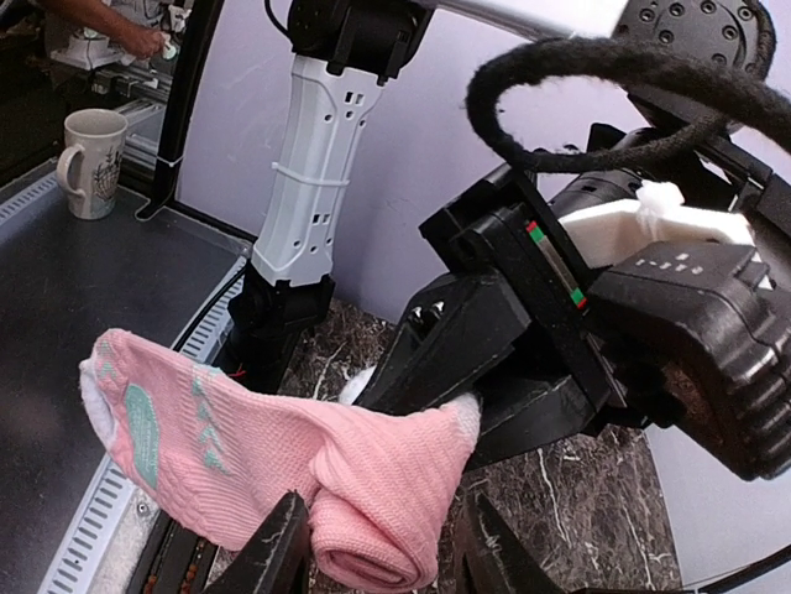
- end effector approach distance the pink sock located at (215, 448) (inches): 1.1
